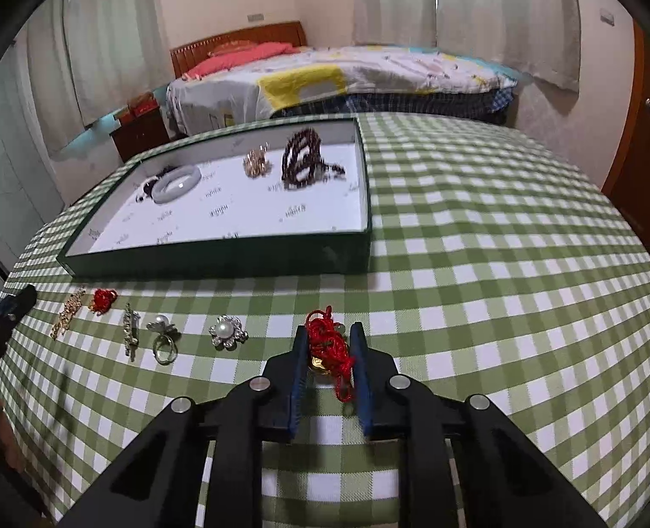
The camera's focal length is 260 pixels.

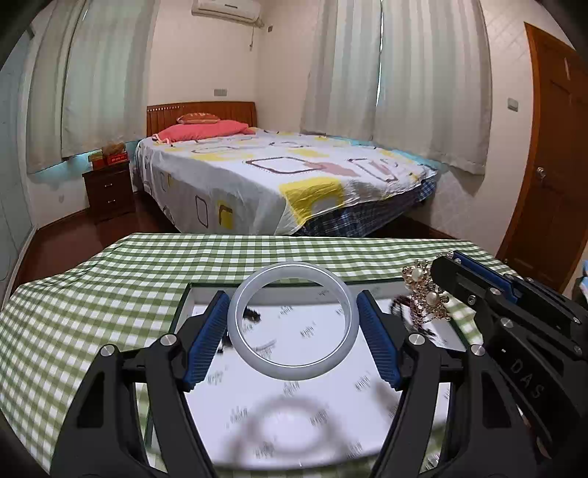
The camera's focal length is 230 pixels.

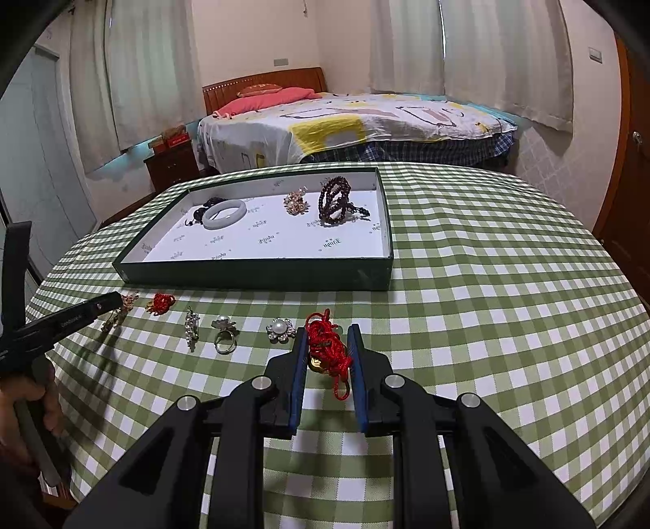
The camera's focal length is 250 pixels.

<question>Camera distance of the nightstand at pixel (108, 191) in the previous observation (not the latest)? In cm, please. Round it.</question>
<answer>Around 142 centimetres.</answer>
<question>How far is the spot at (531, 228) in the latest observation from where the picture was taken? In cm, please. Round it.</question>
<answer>Roughly 26 centimetres from the viewpoint.</answer>
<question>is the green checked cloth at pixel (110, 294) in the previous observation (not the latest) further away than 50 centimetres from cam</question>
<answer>nope</answer>
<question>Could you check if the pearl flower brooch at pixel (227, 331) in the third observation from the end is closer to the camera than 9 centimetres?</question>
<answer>nope</answer>
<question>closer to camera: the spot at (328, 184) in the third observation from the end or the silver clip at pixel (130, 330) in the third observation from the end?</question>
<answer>The silver clip at pixel (130, 330) in the third observation from the end, it seems.</answer>
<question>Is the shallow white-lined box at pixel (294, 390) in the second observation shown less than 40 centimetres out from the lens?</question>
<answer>yep</answer>
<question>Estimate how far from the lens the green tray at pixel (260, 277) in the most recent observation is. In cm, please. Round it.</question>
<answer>The camera is 21 centimetres from the green tray at pixel (260, 277) in the most recent observation.</answer>
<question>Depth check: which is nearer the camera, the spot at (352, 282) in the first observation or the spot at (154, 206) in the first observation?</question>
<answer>The spot at (352, 282) in the first observation, I think.</answer>
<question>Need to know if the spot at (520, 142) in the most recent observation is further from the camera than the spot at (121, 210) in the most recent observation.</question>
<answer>nope</answer>
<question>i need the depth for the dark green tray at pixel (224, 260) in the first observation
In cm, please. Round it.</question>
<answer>The camera is 16 centimetres from the dark green tray at pixel (224, 260) in the first observation.</answer>
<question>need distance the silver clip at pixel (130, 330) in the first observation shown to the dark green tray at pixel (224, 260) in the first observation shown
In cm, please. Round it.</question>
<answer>Close to 9 centimetres.</answer>
